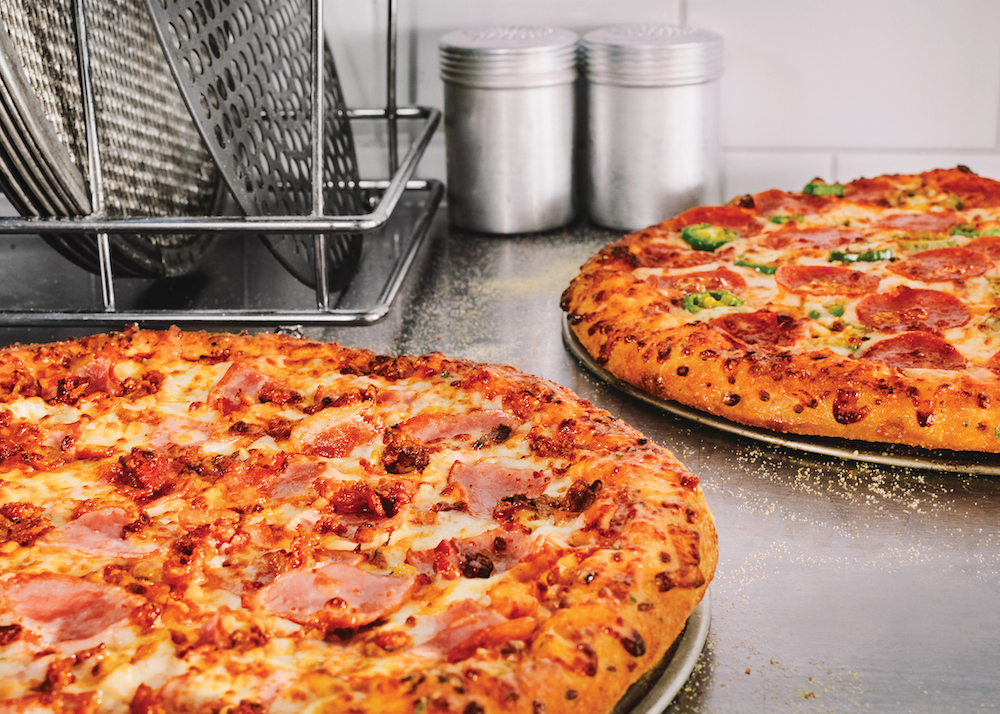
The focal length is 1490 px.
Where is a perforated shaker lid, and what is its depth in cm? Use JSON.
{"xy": [509, 56], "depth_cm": 69.5}
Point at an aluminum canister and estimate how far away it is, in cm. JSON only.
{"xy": [509, 127], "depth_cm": 70.8}
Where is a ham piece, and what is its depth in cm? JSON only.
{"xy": [334, 595], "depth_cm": 41.9}
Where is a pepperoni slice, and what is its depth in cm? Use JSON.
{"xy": [912, 310], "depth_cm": 56.9}
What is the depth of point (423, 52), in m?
0.785
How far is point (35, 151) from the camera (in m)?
0.537
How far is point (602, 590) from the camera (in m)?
0.411
